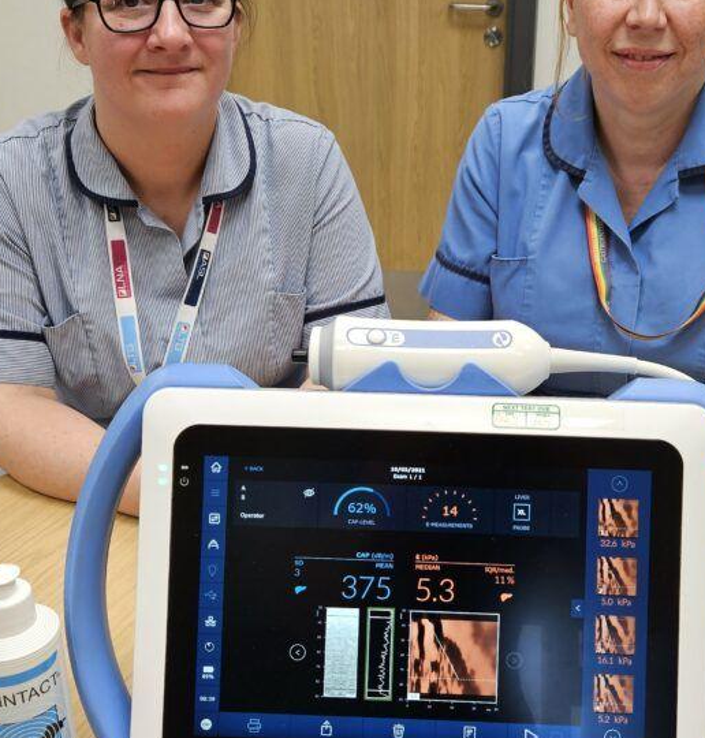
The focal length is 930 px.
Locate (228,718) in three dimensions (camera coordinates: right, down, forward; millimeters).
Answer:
(-81, 230, 626)

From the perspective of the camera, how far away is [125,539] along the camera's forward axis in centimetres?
94

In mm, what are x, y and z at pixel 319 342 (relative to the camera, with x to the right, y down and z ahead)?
(-23, -19, 648)

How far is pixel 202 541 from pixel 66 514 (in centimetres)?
45

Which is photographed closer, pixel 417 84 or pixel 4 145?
pixel 4 145

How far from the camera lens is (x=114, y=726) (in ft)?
2.14

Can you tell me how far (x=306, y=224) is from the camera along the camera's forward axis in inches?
53.4

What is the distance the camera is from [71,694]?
0.75 meters

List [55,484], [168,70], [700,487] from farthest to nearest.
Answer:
[168,70]
[55,484]
[700,487]

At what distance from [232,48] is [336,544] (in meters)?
0.88

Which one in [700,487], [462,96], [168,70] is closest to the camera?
[700,487]

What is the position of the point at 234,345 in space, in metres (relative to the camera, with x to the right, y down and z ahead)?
(-0.17, -0.03, 1.32)

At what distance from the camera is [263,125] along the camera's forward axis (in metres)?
1.36

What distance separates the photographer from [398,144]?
3.42 metres

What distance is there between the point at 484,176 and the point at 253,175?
351mm

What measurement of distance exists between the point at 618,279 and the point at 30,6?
9.09ft

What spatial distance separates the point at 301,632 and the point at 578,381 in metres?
0.69

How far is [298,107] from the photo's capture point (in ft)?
11.3

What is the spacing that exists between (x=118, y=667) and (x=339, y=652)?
0.17 meters

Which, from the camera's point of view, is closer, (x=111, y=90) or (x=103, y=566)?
(x=103, y=566)

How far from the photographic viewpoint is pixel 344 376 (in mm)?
642

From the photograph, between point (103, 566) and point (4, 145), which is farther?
point (4, 145)

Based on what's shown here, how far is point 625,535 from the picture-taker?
23.6 inches
